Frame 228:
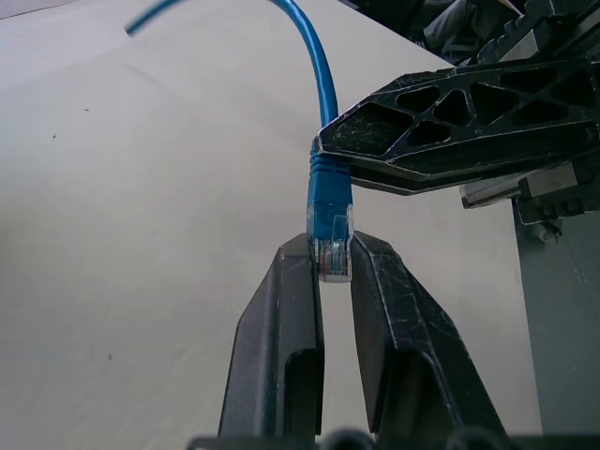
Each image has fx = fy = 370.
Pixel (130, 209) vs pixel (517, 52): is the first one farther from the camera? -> Yes.
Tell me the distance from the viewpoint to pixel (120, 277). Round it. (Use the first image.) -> Roughly 6 inches.
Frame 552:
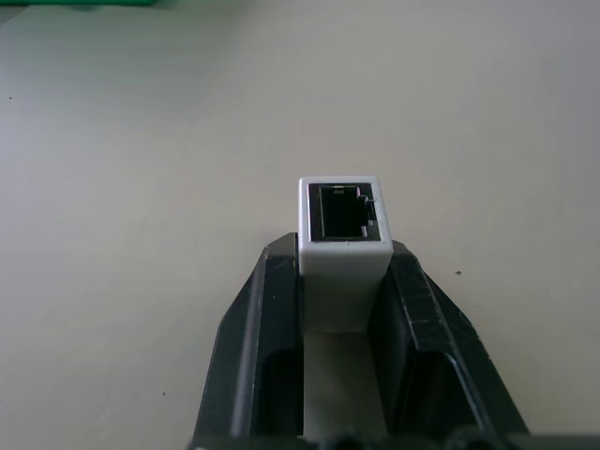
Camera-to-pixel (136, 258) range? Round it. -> Roughly 4 inches.
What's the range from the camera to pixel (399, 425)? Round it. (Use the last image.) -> Roughly 3 inches.
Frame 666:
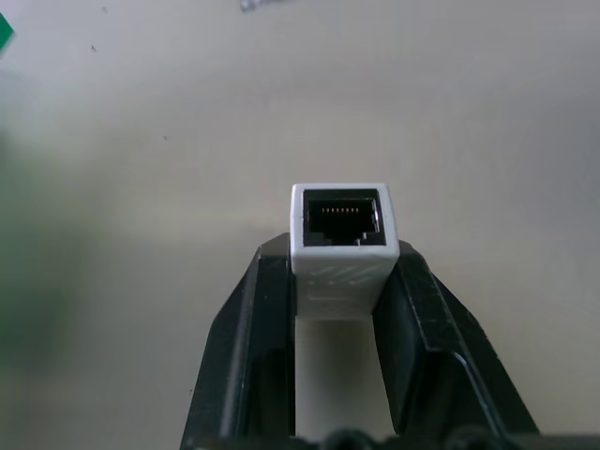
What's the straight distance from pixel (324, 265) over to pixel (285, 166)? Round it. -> Roughly 2 inches.
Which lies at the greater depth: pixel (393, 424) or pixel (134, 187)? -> Pixel (134, 187).
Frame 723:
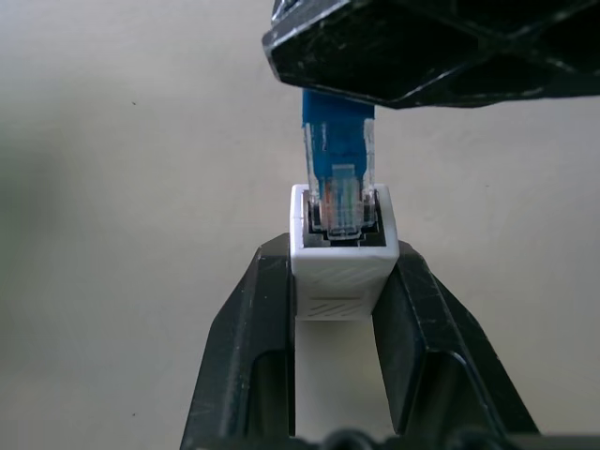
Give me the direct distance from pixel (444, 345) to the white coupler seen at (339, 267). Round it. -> Roughly 1 inch.
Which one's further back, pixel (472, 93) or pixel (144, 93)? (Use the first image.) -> Pixel (144, 93).
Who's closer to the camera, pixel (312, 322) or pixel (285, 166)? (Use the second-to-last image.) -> Pixel (312, 322).
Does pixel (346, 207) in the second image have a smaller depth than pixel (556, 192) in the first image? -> Yes.
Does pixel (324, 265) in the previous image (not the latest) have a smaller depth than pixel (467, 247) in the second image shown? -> Yes.
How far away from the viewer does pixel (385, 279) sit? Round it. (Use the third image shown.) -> Roughly 3 inches.
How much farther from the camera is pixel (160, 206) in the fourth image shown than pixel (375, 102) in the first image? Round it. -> 1 inch.
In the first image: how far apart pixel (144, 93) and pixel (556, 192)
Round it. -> Roughly 9 inches.
